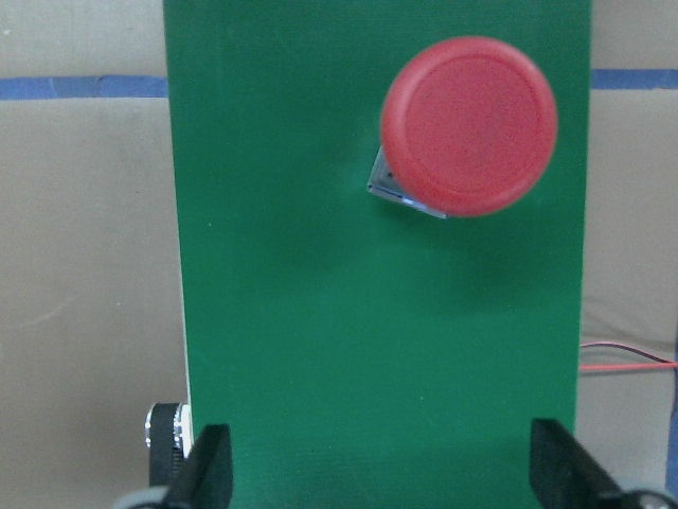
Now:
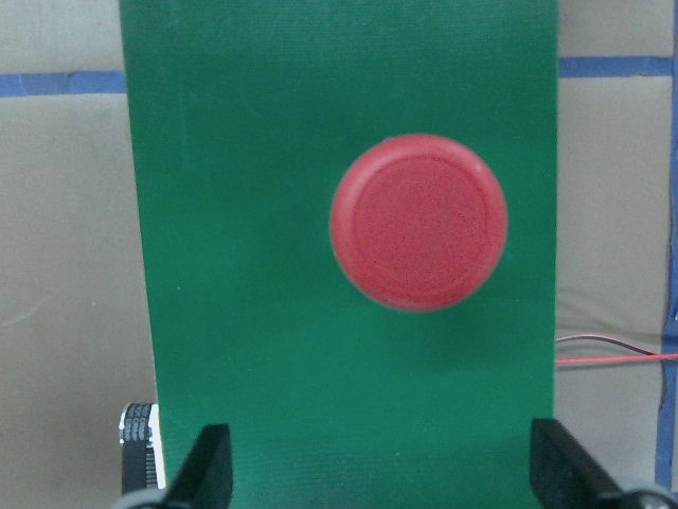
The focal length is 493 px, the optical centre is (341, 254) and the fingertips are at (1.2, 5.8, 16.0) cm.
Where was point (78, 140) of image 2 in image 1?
[108, 143]
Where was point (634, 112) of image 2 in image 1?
[654, 123]
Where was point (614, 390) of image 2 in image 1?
[629, 397]
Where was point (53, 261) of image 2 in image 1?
[80, 261]
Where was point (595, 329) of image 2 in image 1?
[612, 336]
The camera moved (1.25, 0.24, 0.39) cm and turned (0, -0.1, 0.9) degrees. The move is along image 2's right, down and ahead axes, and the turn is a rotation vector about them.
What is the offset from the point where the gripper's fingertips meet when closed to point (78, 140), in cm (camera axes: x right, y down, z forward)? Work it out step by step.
Match in image 1: (108, 143)
Lens distortion: small
With the camera's turn undone = (108, 143) rotated by (0, 0.1, -0.9) degrees = (107, 147)
Shift in x = 107 − 78 = 29 px
Pixels from centre = 107 − 341 = -234 px
Depth = (focal length × move right − pixels from centre × move ahead) ÷ shift = (493 × 1.25 − (-234) × 0.39) ÷ 29 = (616.25 − (-91.26)) ÷ 29 = 707.51 ÷ 29 = 24.4 cm
Right of the camera = (x − centre x) × depth ÷ focal length = (78 − 341) × 24.4 ÷ 493 = -13.0 cm
Down from the camera = (y − centre y) × depth ÷ focal length = (140 − 254) × 24.4 ÷ 493 = -5.6 cm
From the fingertips = (right, down, depth) − fingertips = (-13.0, -5.6, 24.4) − (1.2, 5.8, 16.0) = (-14.2, -11.4, 8.4) cm
Between the fingers? no
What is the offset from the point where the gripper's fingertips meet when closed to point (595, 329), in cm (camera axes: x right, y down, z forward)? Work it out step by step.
Match in image 1: (612, 336)
Lens distortion: small
With the camera's turn undone = (612, 336) rotated by (0, 0.1, -0.9) degrees = (614, 332)
Shift in x = 614 − 595 = 19 px
Pixels from centre = 614 − 341 = 273 px
Depth = (focal length × move right − pixels from centre × move ahead) ÷ shift = (493 × 1.25 − 273 × 0.39) ÷ 19 = (616.25 − 106.47) ÷ 19 = 509.78 ÷ 19 = 26.8 cm
Right of the camera = (x − centre x) × depth ÷ focal length = (595 − 341) × 26.8 ÷ 493 = 13.8 cm
Down from the camera = (y − centre y) × depth ÷ focal length = (329 − 254) × 26.8 ÷ 493 = 4.1 cm
From the fingertips = (right, down, depth) − fingertips = (13.8, 4.1, 26.8) − (1.2, 5.8, 16.0) = (12.6, -1.7, 10.8) cm
Between the fingers? no
